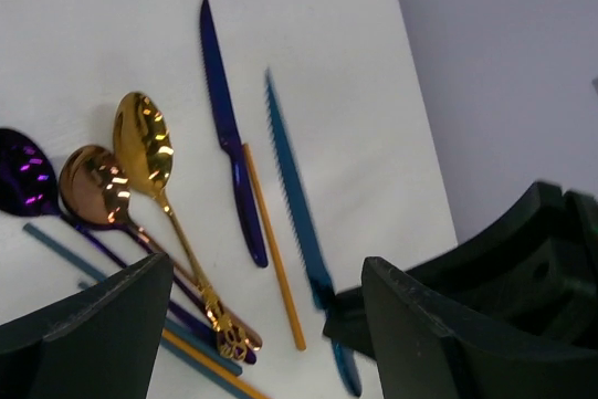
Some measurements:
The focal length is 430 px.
1. Sorting items by how far they are from the camera, closest first, does the purple-blue knife at column 228, row 135 come after the short teal-handled knife at column 316, row 271?
yes
2. A list sorted from nearest to farthest from the camera puts the purple-blue knife at column 228, row 135 before the short teal-handled knife at column 316, row 271. Is that order correct or wrong?
wrong
